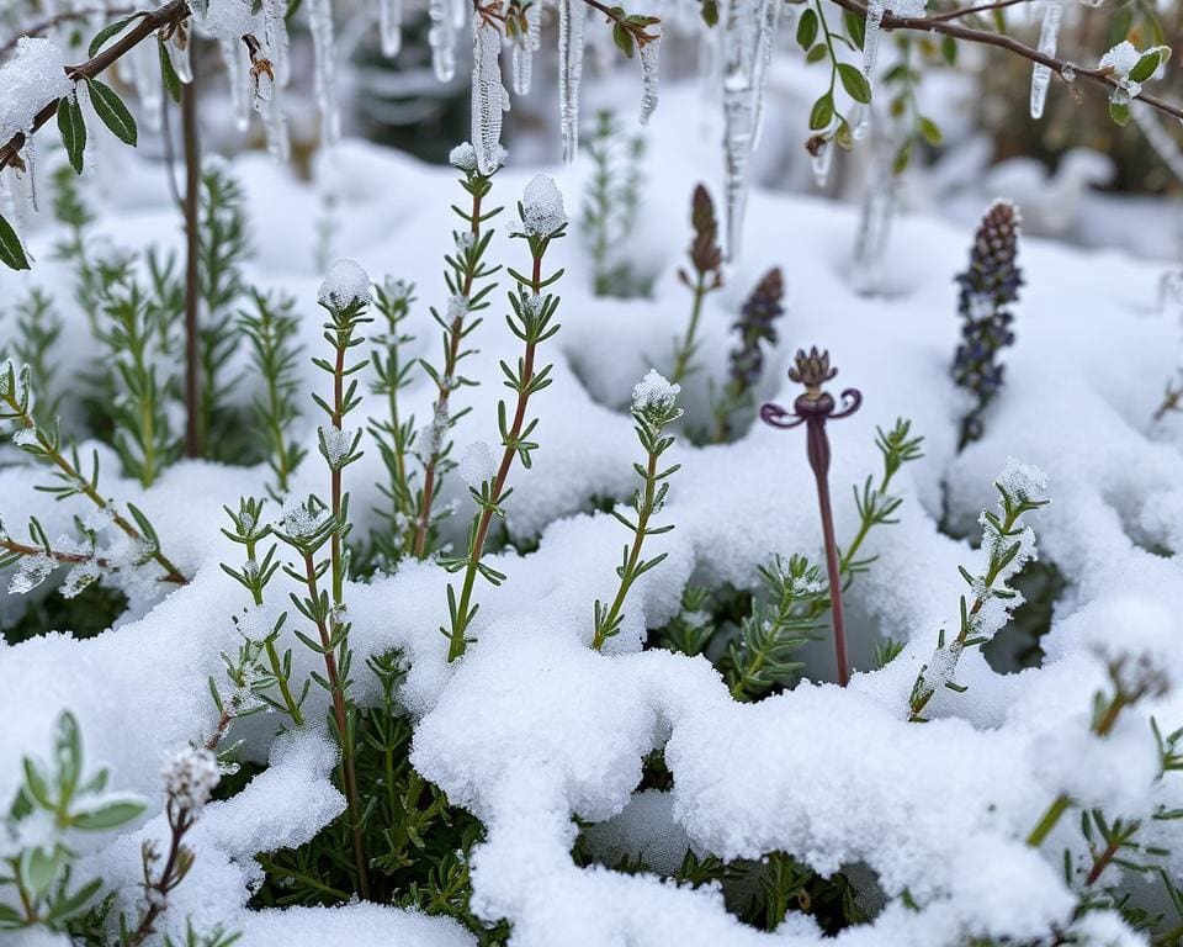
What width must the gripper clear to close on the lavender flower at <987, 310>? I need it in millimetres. Roughly 22 mm.
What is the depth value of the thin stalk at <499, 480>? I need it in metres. About 0.436 m from the camera.
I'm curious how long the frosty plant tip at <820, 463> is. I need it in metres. Probably 0.108 m.
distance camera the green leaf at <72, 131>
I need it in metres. 0.445 m from the camera.
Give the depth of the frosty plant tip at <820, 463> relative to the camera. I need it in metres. The frosty plant tip at <820, 463> sits about 0.461 m away.
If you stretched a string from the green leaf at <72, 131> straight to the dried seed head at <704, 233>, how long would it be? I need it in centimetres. Best guess: 25.0 cm.
